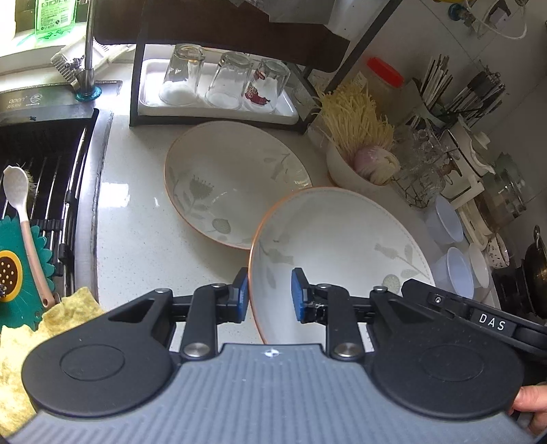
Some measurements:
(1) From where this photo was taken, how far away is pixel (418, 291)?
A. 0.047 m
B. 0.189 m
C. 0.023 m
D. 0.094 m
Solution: B
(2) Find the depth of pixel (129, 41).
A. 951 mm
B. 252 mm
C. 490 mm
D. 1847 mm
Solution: B
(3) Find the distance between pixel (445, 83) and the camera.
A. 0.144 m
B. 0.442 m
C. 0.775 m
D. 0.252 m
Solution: B
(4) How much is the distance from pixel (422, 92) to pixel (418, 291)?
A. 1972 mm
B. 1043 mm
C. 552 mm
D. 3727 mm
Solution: C
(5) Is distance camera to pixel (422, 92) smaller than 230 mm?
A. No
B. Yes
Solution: A
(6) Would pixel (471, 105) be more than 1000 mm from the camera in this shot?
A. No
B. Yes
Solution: A
